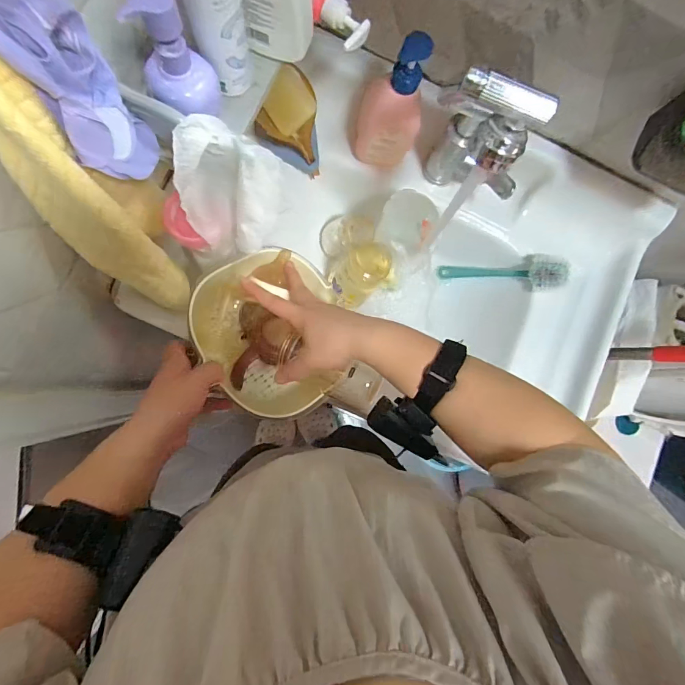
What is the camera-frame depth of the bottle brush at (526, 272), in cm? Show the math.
Opposite edges: (436, 271), (569, 271)
True span across the view ≈ 22.7 cm
Apparent span = 569 − 436 = 133 px
Focal length ≈ 380 px
Distance = focal length × true span ÷ apparent span = 380 × 22.7 ÷ 133 = 64.9 cm
